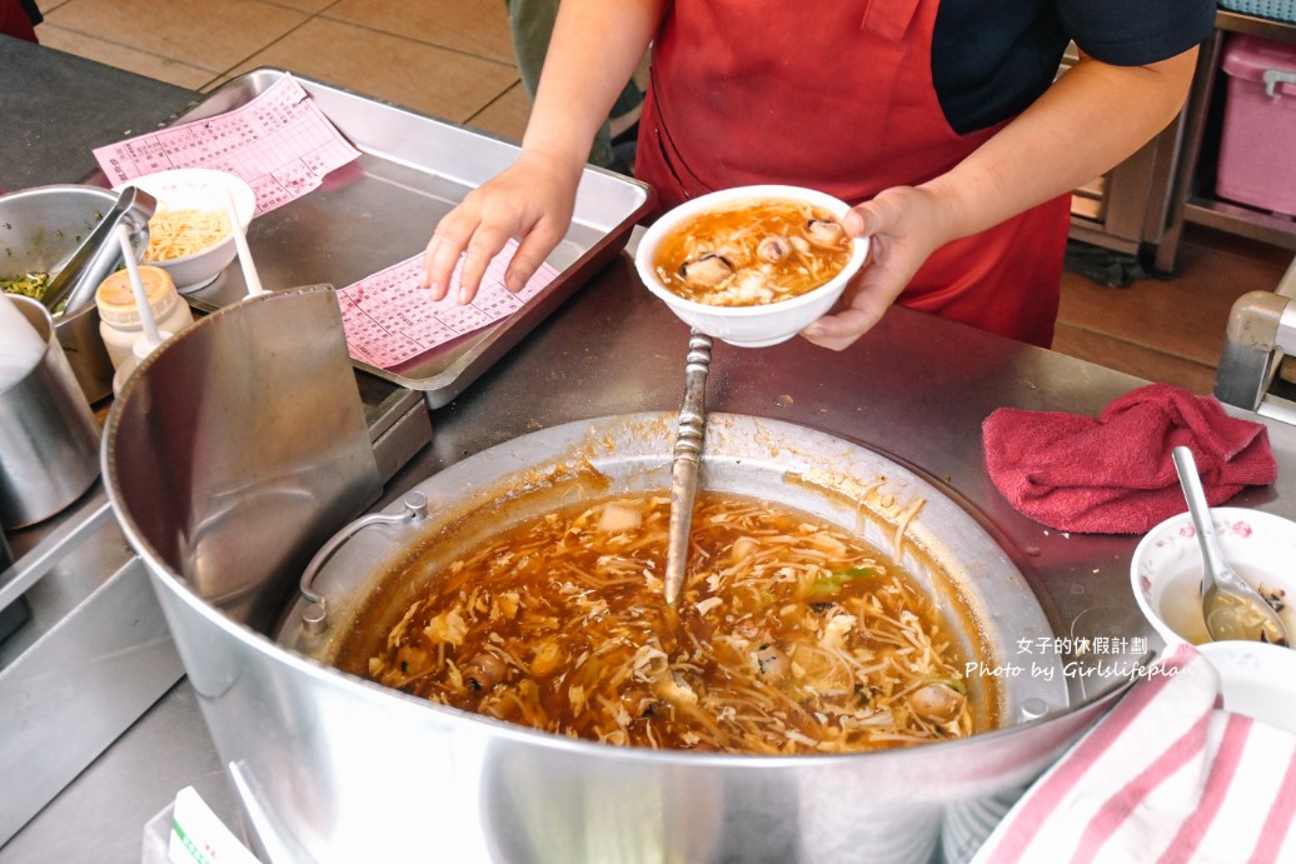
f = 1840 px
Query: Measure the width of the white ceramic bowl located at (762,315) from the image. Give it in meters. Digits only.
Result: 0.131
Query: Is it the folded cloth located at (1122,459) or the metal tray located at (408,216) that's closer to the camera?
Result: folded cloth
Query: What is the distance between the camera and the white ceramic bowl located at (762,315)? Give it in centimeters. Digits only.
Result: 111.2
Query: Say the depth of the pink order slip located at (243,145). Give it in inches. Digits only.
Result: 63.7
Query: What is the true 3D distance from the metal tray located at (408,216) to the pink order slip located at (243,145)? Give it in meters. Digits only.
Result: 0.179
